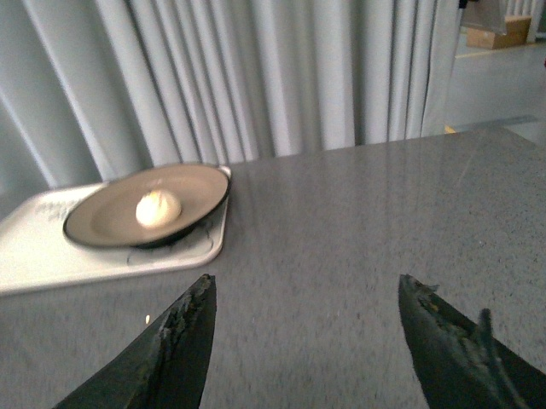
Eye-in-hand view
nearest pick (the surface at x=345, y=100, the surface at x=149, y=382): the surface at x=149, y=382
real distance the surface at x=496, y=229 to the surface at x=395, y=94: 31.9 cm
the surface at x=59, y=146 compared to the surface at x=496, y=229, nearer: the surface at x=496, y=229
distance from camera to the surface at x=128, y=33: 55.3 cm
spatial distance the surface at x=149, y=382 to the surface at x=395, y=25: 64.0 cm
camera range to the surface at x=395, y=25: 55.7 cm
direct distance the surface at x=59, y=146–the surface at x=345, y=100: 55.9 cm
